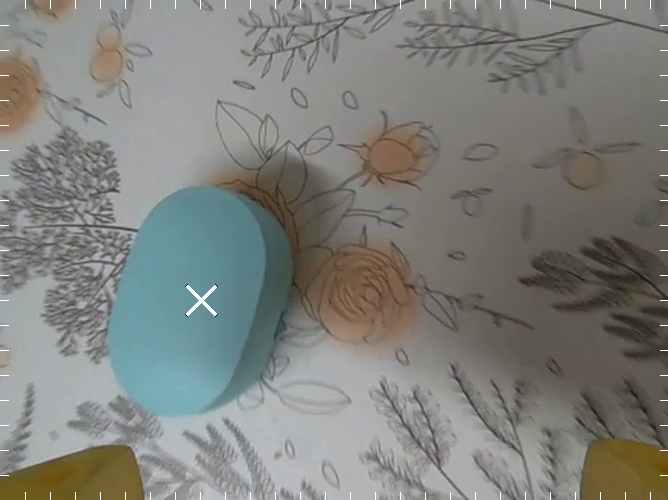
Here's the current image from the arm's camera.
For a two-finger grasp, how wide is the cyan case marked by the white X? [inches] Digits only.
1.7
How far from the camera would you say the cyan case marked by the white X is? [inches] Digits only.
5.8
